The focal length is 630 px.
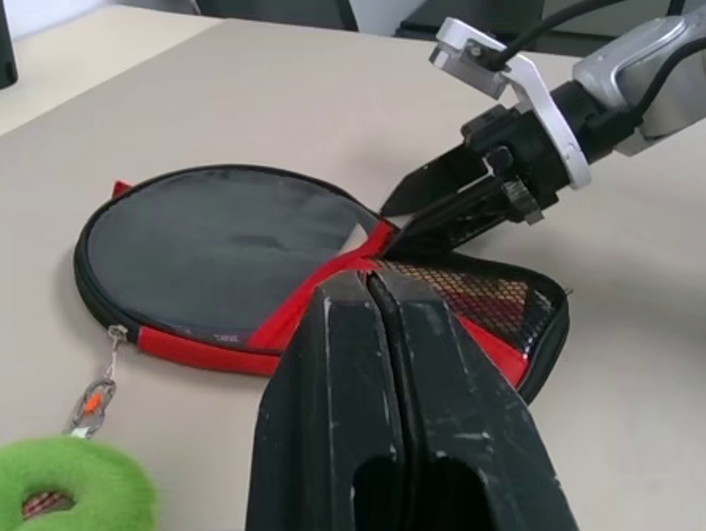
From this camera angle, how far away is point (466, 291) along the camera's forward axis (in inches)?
13.08

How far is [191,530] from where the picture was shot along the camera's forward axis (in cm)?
22.7

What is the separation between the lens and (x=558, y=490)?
67 mm

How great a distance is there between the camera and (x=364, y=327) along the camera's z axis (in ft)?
0.244

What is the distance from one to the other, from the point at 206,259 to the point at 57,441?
0.135 meters

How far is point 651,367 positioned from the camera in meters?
0.306

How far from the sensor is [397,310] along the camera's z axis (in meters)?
0.078

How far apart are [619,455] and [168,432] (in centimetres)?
18.9

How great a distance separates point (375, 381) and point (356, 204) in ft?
1.108

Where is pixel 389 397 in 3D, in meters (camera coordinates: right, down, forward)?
(0.004, 0.014, 0.066)

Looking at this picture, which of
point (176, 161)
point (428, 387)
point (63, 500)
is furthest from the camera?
point (176, 161)

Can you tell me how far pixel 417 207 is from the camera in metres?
0.360

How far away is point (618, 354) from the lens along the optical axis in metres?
0.312

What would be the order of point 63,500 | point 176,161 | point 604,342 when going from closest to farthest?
point 63,500 < point 604,342 < point 176,161

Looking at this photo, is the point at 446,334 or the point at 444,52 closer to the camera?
the point at 446,334

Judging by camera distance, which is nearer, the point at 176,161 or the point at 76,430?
the point at 76,430

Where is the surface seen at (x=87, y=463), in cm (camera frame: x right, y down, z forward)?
(-9.9, 7.4, 22.8)

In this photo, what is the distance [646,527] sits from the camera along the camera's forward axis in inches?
9.56

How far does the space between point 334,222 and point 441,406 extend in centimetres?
32.3

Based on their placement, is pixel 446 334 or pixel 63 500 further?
pixel 63 500

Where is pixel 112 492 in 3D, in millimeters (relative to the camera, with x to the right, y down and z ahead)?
(-86, 82, 221)

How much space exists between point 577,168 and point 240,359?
19.0 cm

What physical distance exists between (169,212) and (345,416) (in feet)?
1.121
